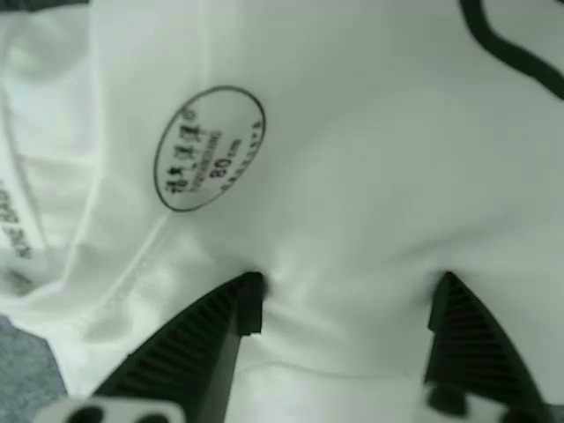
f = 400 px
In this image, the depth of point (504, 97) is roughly 10.0cm.
